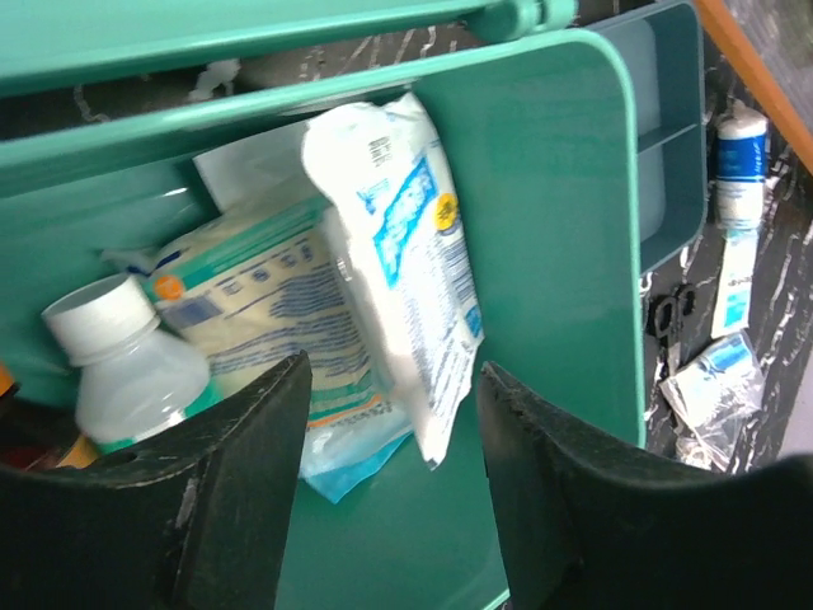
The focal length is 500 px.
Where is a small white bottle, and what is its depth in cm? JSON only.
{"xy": [145, 381], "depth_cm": 16.2}
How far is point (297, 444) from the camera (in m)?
0.14
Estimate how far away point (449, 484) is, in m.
0.20
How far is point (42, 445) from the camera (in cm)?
15.5
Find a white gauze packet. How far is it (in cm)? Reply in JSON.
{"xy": [374, 158], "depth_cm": 15.5}
